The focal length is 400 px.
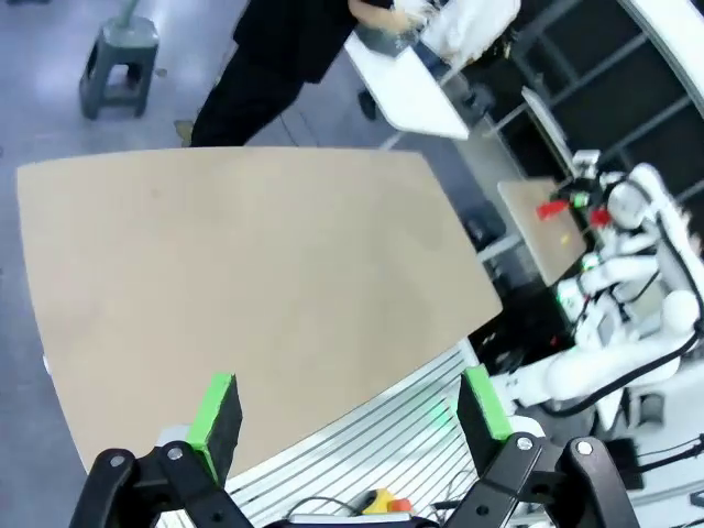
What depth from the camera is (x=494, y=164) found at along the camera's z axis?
450.7 cm

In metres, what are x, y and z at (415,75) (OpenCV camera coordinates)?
(0.298, -0.904, 1.690)

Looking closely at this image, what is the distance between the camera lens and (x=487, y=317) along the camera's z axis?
3.762 ft

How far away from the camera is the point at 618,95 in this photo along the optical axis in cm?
355.3

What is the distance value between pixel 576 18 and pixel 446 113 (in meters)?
3.707

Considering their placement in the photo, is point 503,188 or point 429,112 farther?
point 503,188

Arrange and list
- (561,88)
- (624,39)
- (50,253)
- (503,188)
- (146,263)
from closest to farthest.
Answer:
(50,253) → (146,263) → (503,188) → (624,39) → (561,88)

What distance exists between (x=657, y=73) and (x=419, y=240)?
4309 mm

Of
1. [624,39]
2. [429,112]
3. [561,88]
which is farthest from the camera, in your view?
[561,88]

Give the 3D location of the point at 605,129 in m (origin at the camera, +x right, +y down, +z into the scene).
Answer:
(2.996, -1.657, 3.835)

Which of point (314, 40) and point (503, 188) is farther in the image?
point (503, 188)

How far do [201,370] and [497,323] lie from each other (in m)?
2.062

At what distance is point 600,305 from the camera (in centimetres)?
237.0

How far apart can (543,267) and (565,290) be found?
20.5cm

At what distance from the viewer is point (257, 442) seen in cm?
57.9

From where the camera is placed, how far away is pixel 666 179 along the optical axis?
3.436m

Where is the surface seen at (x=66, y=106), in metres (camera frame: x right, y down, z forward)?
(-1.326, -0.764, 1.415)

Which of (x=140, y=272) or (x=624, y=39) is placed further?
(x=624, y=39)

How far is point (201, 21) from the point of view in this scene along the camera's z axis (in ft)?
7.396

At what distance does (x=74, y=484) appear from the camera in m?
0.931

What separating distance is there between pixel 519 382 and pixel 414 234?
0.503 metres

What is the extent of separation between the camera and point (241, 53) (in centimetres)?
97.4

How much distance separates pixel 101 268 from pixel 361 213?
0.618 m
